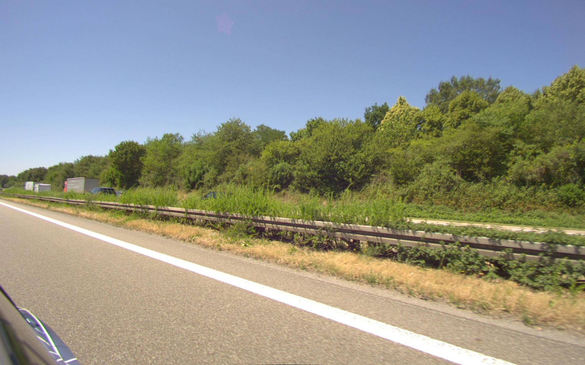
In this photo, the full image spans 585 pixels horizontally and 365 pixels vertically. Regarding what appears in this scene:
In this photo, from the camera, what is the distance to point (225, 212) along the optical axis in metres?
9.20

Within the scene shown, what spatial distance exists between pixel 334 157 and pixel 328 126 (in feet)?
18.6

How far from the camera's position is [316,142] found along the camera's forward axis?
117 ft

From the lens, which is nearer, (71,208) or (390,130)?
(71,208)

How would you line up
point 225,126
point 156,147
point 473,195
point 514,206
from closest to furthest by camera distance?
point 514,206 < point 473,195 < point 225,126 < point 156,147

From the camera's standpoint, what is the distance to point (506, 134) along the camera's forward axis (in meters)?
24.0

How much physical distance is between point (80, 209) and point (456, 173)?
2782cm

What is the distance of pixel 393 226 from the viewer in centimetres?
566

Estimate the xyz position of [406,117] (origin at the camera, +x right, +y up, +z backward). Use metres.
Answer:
(14.16, 7.44, -36.30)

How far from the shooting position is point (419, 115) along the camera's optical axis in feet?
125

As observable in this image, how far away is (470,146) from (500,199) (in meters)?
4.84

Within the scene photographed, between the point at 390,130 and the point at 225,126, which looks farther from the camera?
the point at 225,126

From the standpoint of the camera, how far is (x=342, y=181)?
34.6 meters

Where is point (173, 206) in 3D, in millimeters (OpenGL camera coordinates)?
(-4357, -936, -11553)

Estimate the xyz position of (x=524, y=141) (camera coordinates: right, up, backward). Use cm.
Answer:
(1813, 300, -2330)

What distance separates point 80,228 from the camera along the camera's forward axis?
11.1m

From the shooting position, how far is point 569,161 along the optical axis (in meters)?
20.8

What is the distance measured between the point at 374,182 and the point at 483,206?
1032 centimetres

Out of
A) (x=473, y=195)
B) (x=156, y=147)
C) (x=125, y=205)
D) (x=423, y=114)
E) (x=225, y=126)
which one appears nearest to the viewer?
(x=125, y=205)

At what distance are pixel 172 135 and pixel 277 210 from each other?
2455 inches

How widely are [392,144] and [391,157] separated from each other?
7572 millimetres

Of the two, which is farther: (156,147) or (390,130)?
(156,147)

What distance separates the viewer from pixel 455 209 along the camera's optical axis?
24.4 metres
